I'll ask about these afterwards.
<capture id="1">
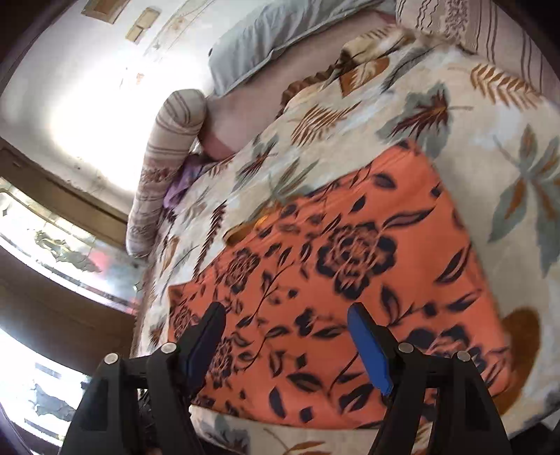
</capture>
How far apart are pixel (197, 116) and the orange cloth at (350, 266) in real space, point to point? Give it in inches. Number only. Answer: 22.7
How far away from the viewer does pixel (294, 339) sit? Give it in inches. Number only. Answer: 7.1
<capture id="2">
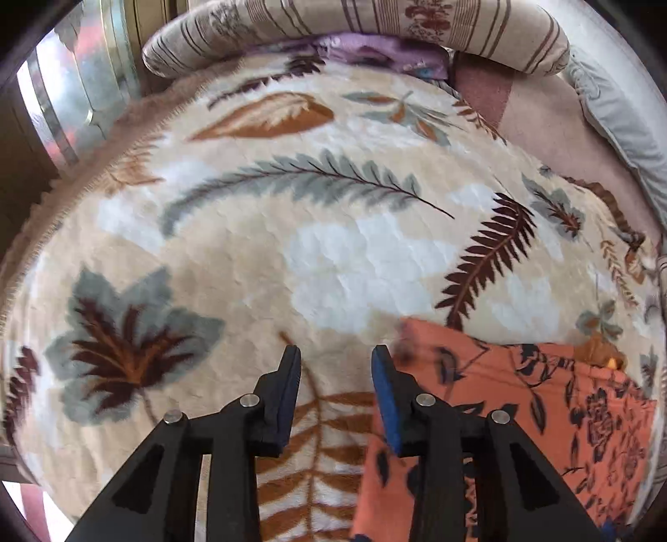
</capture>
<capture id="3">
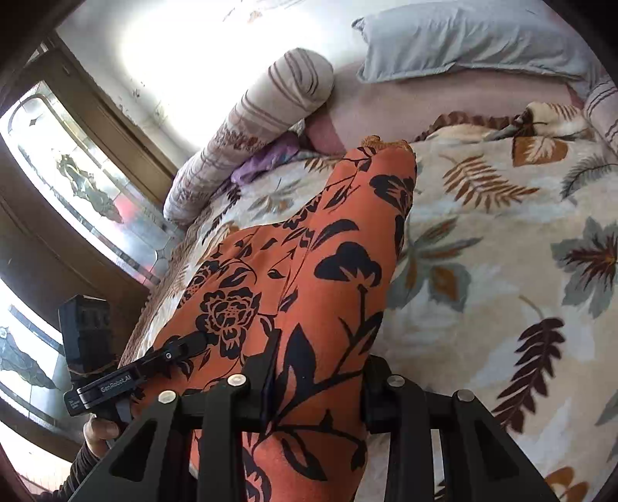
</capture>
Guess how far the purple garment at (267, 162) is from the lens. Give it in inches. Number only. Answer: 22.3
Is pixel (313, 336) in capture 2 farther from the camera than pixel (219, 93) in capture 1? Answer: no
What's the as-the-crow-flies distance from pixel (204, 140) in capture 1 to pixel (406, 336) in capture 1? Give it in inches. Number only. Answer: 29.0
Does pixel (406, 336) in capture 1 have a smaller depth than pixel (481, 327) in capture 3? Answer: yes
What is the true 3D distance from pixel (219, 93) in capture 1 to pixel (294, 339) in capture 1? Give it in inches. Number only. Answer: 22.4
